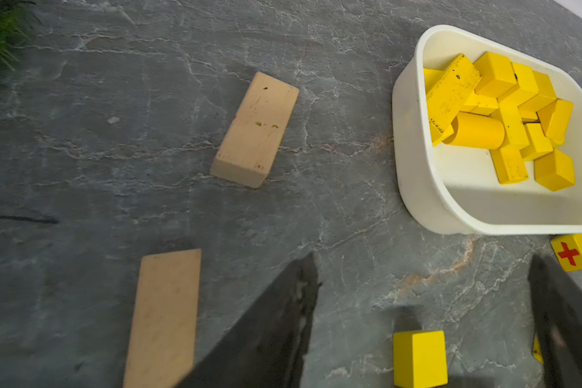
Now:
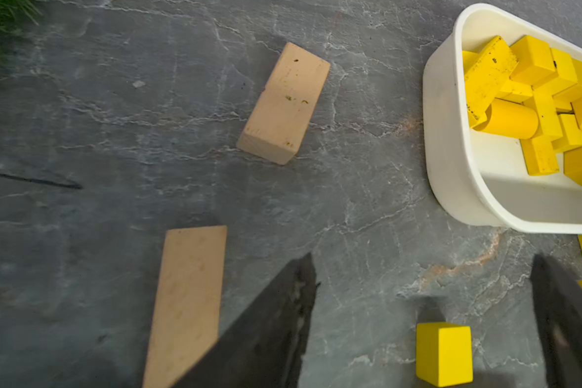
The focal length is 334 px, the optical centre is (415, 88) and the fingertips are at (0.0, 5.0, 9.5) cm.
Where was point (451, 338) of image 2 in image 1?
[424, 343]
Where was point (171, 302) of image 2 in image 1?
[147, 326]
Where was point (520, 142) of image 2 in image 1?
[490, 152]
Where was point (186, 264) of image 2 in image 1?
[162, 288]
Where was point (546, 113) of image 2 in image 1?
[512, 123]
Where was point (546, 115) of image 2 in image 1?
[512, 125]
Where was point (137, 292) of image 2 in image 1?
[113, 320]
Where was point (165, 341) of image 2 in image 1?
[142, 364]
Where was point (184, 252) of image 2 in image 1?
[160, 276]
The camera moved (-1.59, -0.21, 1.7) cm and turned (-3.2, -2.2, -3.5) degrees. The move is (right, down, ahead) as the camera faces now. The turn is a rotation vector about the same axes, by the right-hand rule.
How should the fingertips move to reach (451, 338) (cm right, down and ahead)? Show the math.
Match in image 1: (424, 343)
Lens distortion: small
Corrected for the turn = (424, 343) rotated by (3.2, 2.2, 3.5) degrees = (422, 315)
Parallax in x = 422 − 451 = -29 px
Pixels from centre = 422 − 415 = 7 px
Depth = (focal length × move right − pixels from centre × move ahead) / parallax = (334 × (-1.59) − 7 × 1.7) / (-29) = (-531.06 − 11.9) / (-29) = -542.96 / (-29) = 18.7 cm
Right of the camera ≈ 2.0 cm
Down from the camera ≈ 13.1 cm
Offset = (right, down, depth) − fingertips = (2.0, 13.1, 18.7) − (0.0, 5.0, 9.5) = (2.0, 8.1, 9.2) cm
Between the fingers? no
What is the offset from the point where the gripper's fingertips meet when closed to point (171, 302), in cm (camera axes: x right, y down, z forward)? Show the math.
Match in image 1: (147, 326)
Lens distortion: small, but non-square pixels can throw off triangulation
Depth by eye ≈ 14.3 cm
Right of the camera ≈ -10.5 cm
Down from the camera ≈ 8.6 cm
Offset = (right, down, depth) − fingertips = (-10.5, 8.6, 14.3) − (0.0, 5.0, 9.5) = (-10.5, 3.6, 4.8) cm
Between the fingers? no
